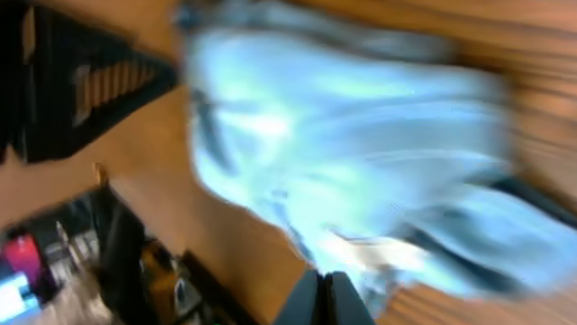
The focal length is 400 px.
- Please report the distance between the lens and point (434, 64).
a. 98mm
b. 464mm
c. 276mm
d. 164mm
- d. 164mm
- How much distance lies between point (558, 137) and point (135, 75), point to point?
a. 199mm
b. 281mm
- a. 199mm
- How far away does point (135, 75) sit from the point where this was shot?
a. 212mm
b. 101mm
c. 48mm
d. 445mm
- a. 212mm
- From the camera's point of view, which is nearer: point (312, 91) or point (558, 137)?
a. point (312, 91)
b. point (558, 137)
- b. point (558, 137)
- Estimate the distance from the camera to point (21, 148).
a. 126mm
b. 179mm
- b. 179mm
